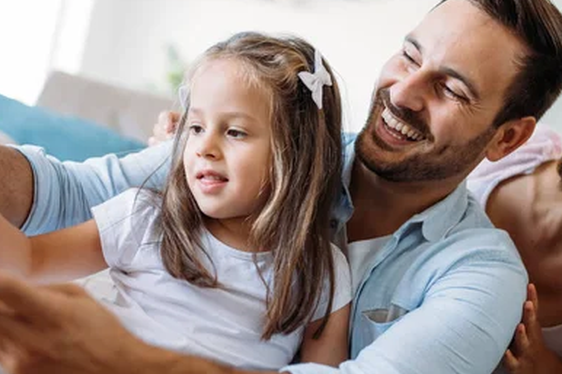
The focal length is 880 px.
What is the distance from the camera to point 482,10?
1360 mm

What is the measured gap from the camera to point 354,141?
1508 millimetres

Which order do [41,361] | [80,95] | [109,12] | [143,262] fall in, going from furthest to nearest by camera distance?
[109,12], [80,95], [143,262], [41,361]

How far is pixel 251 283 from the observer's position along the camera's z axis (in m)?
1.22

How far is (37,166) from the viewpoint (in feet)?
4.36

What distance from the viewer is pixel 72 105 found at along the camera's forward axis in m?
2.78

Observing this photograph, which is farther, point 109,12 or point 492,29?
point 109,12

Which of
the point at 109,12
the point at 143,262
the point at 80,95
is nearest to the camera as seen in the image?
the point at 143,262

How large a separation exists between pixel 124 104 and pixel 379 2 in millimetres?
3917

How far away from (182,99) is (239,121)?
0.17 meters

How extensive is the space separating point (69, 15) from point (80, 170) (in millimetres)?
5021

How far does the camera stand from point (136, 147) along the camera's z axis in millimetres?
2331

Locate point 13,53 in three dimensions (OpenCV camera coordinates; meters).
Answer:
(-1.65, -0.83, 5.56)

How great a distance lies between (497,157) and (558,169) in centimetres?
29

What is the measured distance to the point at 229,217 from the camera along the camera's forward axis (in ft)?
4.17

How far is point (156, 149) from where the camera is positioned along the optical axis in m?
1.50

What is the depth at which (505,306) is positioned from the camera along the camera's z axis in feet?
3.77

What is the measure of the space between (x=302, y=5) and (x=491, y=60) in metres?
5.31

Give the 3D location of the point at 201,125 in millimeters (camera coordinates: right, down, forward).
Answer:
(-111, -86, 1250)

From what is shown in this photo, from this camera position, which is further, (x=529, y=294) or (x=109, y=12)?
(x=109, y=12)

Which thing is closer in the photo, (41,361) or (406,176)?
(41,361)

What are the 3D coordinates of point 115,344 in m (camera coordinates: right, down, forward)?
(-0.13, 0.12, 0.68)

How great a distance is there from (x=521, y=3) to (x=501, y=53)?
80mm
